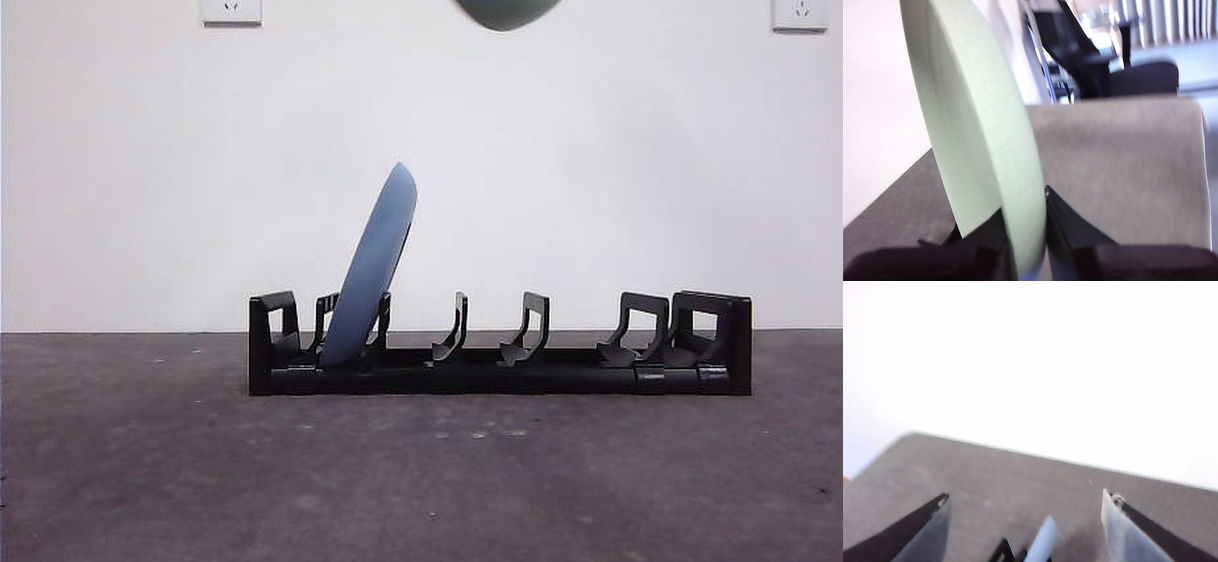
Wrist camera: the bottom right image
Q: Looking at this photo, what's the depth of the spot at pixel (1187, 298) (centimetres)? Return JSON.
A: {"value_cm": 62.1}
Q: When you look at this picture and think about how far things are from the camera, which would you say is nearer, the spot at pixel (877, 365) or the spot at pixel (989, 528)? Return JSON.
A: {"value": "spot at pixel (989, 528)"}
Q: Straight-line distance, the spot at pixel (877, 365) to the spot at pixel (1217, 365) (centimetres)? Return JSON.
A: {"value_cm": 86.9}
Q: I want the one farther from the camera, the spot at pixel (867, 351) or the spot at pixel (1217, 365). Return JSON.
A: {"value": "spot at pixel (867, 351)"}
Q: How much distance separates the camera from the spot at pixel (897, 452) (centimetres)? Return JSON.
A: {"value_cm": 109.9}
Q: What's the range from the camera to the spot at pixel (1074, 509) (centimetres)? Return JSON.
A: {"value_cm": 83.5}
